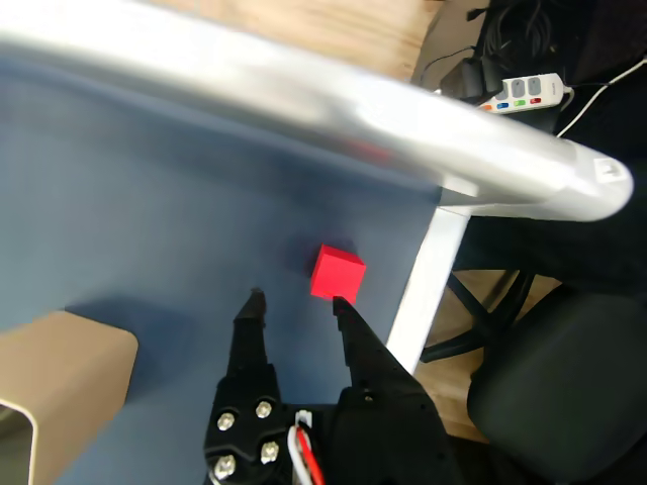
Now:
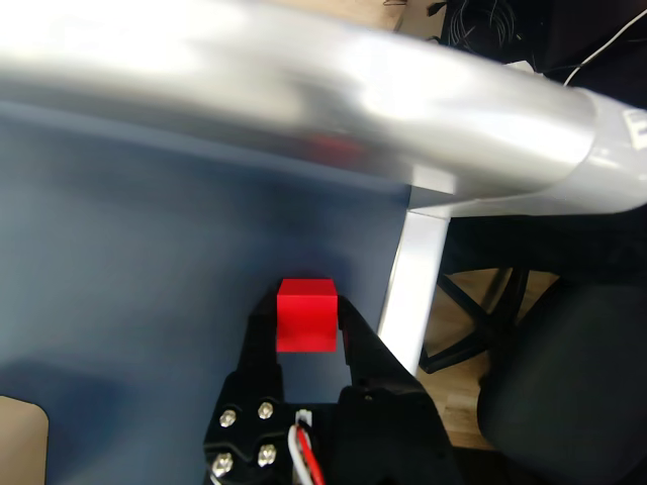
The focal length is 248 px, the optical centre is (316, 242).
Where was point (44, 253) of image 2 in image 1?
[142, 208]
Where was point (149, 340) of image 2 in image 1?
[218, 288]
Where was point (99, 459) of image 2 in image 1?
[170, 375]
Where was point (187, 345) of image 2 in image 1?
[247, 296]
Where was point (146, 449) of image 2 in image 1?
[207, 372]
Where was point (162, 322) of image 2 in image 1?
[230, 276]
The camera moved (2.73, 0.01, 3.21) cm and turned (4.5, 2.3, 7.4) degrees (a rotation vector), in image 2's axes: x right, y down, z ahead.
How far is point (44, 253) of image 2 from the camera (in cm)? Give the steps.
In image 1: (142, 208)
Lens distortion: small
Corrected for the turn = (142, 208) rotated by (-4.5, -2.3, -7.4) degrees = (126, 251)
Shift in x = 126 - 44 = 82 px
Pixels from centre = 126 - 316 = -190 px
Depth = (focal length * move right - pixels from centre * move ahead) / shift = (248 * 2.73 - (-190) * 3.21) / 82 = (677.04 - (-609.9)) / 82 = 1286.94 / 82 = 15.7 cm
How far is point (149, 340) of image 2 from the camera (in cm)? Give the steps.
In image 1: (218, 288)
Lens distortion: small
Corrected for the turn = (218, 288) rotated by (-4.5, -2.3, -7.4) degrees = (213, 323)
Shift in x = 213 - 149 = 64 px
Pixels from centre = 213 - 316 = -103 px
Depth = (focal length * move right - pixels from centre * move ahead) / shift = (248 * 2.73 - (-103) * 3.21) / 64 = (677.04 - (-330.63)) / 64 = 1007.67 / 64 = 15.7 cm
